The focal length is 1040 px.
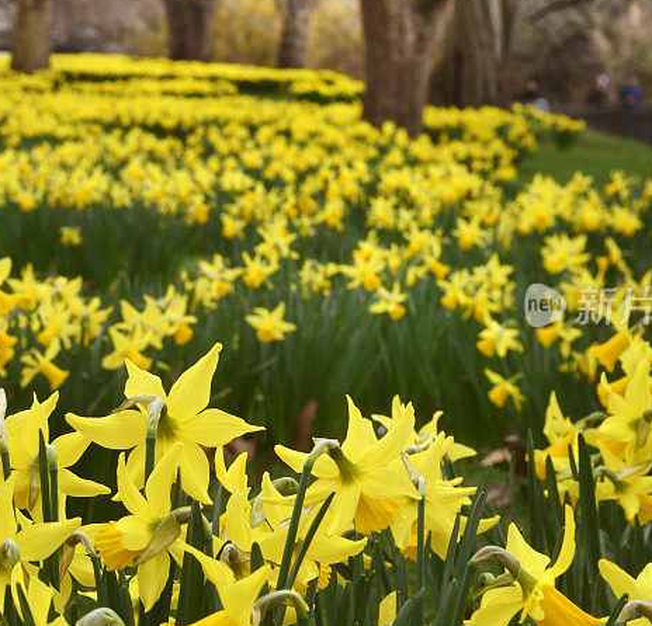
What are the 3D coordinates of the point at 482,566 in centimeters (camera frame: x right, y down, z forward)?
(16, 27, 111)

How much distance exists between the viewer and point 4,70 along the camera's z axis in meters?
21.4

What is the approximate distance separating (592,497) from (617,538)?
255 mm

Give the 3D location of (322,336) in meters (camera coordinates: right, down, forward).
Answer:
(-0.01, 0.06, 2.88)

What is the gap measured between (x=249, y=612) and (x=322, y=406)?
208 cm

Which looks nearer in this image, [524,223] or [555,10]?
[524,223]

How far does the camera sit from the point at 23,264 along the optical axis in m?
4.53

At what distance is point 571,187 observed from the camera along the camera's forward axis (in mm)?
5287

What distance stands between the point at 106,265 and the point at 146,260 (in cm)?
17

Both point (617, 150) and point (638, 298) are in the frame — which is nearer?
point (638, 298)

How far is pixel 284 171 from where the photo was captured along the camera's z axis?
244 inches

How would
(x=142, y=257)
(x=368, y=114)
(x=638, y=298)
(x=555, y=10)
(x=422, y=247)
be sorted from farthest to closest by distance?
(x=555, y=10)
(x=368, y=114)
(x=142, y=257)
(x=422, y=247)
(x=638, y=298)

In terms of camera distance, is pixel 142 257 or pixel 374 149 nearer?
pixel 142 257

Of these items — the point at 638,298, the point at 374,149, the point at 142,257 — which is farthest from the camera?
the point at 374,149

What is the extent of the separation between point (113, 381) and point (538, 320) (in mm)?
997

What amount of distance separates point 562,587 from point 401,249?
2.98 m

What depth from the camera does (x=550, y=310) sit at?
9.06ft

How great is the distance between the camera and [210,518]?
1.14 meters

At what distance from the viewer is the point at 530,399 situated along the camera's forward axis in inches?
104

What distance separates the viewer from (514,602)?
0.91 metres

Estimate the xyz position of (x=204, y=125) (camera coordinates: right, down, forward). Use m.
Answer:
(-1.16, -1.78, 9.81)

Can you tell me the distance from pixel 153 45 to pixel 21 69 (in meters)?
19.9

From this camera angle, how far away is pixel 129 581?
97 cm
